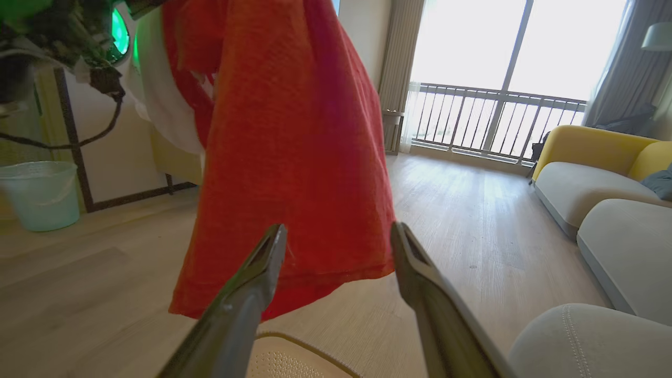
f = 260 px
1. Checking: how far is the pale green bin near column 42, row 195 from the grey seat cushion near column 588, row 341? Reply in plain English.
They're about 1.72 m apart.
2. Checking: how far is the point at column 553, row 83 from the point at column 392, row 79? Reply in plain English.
They're about 1.78 m apart.
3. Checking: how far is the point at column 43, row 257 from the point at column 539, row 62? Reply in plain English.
They're about 4.18 m apart.
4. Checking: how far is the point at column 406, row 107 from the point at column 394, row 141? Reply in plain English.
They're about 0.49 m apart.
